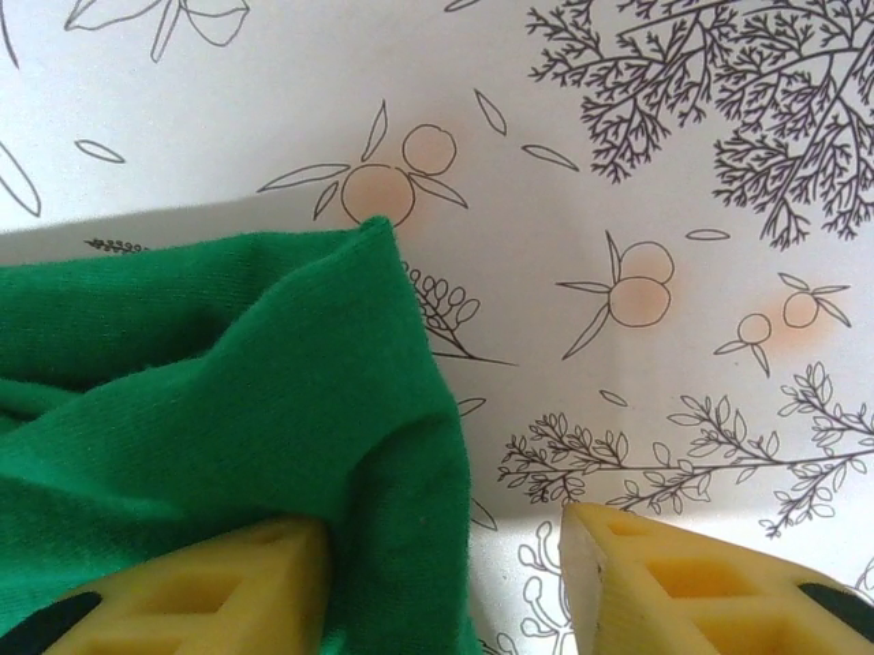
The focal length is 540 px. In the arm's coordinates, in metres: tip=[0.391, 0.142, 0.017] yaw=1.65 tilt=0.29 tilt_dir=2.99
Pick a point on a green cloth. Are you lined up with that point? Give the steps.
Green cloth: pixel (195, 392)
Going straight down, the gripper lands at: (447, 530)
Offset right in the picture ≈ -0.036 m
Offset up in the picture ≈ 0.030 m
Picture right, in the arm's axes = (cos(yaw), sin(yaw)) = (cos(1.65), sin(1.65)) = (-0.079, 0.997)
Picture up, in the arm's axes = (-sin(yaw), cos(yaw)) = (-0.997, -0.079)
Move = offset right × picture right + offset up × picture up = -0.036 × (-0.079, 0.997) + 0.030 × (-0.997, -0.079) = (-0.027, -0.038) m
Goal = tip + move = (0.391, 0.142) + (-0.027, -0.038) = (0.364, 0.104) m
Distance to move = √((-0.027)² + (-0.038)²) = 0.047 m
Lined up (within 0.02 m)? 0.047 ≥ 0.02, so no
